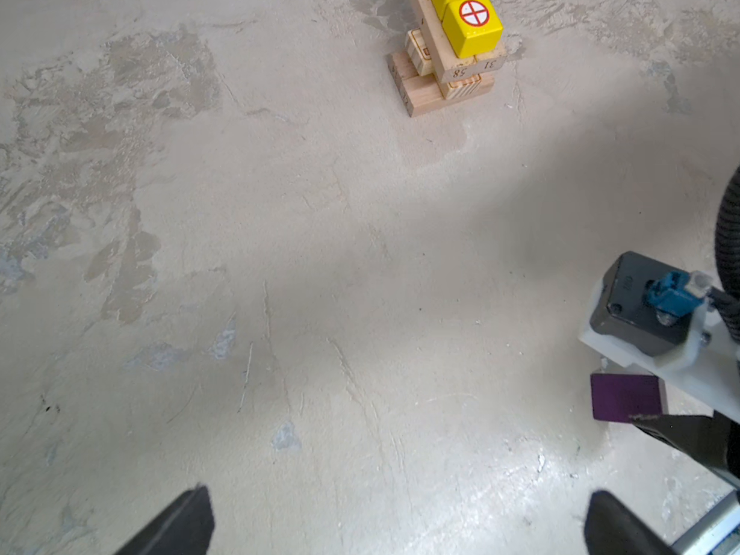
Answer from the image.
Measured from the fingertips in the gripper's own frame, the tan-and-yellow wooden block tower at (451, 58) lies 4.0 centimetres to the right, 6.8 centimetres up and 24.3 centimetres forward.
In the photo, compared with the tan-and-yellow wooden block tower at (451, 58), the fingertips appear lower.
